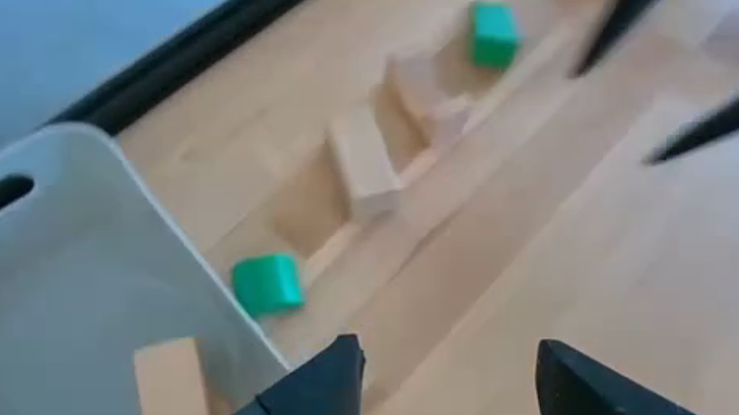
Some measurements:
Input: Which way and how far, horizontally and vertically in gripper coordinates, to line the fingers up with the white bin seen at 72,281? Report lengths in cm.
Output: left by 20.2 centimetres and down by 4.8 centimetres
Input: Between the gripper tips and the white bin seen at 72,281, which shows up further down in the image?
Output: the gripper tips
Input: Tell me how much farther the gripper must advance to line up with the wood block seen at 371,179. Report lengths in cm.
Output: 21.4 centimetres
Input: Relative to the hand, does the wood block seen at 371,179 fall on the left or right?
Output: left
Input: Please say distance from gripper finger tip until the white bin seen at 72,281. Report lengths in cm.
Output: 27.2 centimetres
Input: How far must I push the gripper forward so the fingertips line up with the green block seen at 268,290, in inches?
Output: 6.9 inches
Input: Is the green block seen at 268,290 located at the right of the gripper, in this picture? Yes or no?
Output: no
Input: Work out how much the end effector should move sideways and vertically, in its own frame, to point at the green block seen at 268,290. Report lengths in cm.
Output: left by 8.9 centimetres and down by 5.4 centimetres
